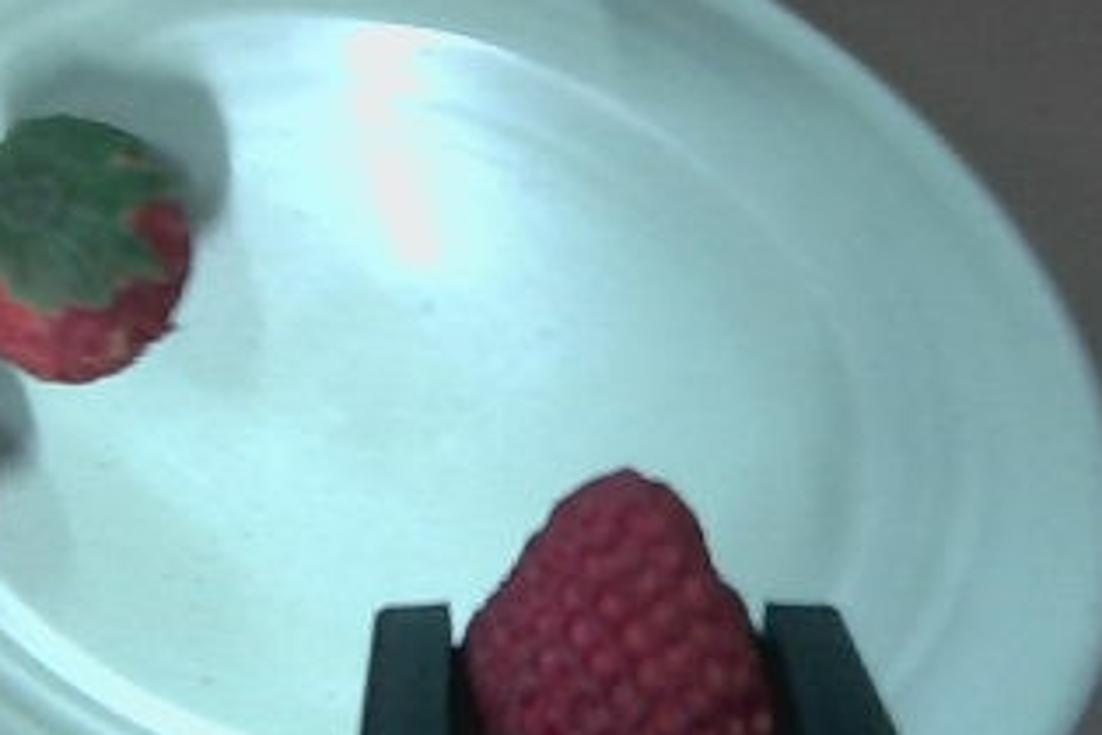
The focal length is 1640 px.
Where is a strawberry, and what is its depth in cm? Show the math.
Position in the image: (613, 659)
Endpoints: (478, 711), (772, 706)
Span in pixels = √((772 - 478)² + (711 - 706)²) = 294 px
True span ≈ 2.5 cm
Depth = focal length · true span / span in pixels = 1640 · 2.5 / 294 = 13.9 cm
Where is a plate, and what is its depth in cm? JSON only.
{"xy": [551, 208], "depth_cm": 20.6}
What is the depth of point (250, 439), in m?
0.237
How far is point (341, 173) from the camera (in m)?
0.207
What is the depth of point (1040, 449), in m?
0.204
